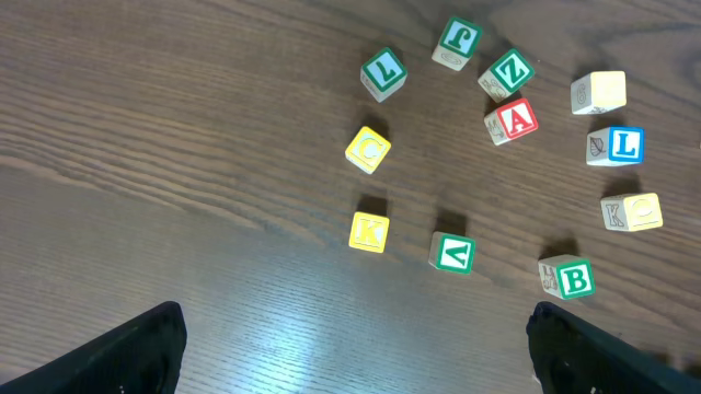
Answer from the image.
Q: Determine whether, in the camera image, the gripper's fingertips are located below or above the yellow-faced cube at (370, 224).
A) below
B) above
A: A
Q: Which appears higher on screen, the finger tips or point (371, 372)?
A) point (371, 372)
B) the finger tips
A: B
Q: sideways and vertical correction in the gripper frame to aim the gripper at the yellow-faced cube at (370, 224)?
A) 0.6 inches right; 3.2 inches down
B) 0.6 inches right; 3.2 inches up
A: A
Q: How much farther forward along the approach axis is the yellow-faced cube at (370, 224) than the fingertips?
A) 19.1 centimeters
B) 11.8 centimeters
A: A
